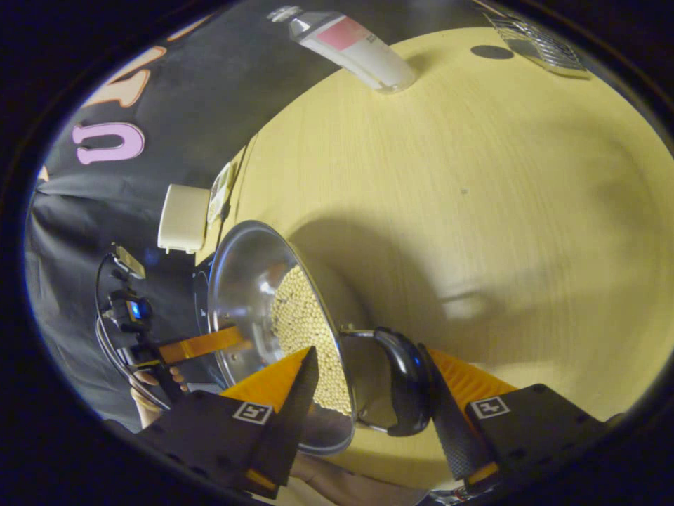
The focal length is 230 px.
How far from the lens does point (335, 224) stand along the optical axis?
22.8cm

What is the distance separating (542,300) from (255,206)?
41.5 centimetres

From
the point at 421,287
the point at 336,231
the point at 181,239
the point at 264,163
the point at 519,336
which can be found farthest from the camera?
the point at 181,239

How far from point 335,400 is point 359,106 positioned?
1.293 ft

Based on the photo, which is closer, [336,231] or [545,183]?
[545,183]

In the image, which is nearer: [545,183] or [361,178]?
[545,183]

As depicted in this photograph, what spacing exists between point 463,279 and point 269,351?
0.920 ft

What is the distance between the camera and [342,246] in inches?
8.59

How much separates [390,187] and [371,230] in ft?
0.153

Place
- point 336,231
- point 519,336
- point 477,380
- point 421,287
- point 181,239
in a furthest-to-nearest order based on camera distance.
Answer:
point 181,239, point 336,231, point 421,287, point 519,336, point 477,380

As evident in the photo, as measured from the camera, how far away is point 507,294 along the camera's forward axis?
11.2 centimetres

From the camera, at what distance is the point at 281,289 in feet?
0.907

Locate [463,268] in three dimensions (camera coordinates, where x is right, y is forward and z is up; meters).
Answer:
(0.087, 0.137, -0.012)

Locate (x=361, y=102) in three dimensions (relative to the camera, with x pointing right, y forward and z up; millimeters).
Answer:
(23, 223, 214)

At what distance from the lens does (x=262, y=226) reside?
187 mm

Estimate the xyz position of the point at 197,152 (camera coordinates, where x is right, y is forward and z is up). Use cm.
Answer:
(-38.7, 46.4, 30.7)

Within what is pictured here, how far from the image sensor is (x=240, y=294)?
11.47 inches

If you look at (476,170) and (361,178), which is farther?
(361,178)

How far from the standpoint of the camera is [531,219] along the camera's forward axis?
103 mm

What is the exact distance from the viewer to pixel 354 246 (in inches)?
8.19

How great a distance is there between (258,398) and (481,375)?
105 millimetres

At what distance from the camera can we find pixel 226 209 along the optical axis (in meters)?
0.427

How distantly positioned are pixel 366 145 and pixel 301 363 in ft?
0.740
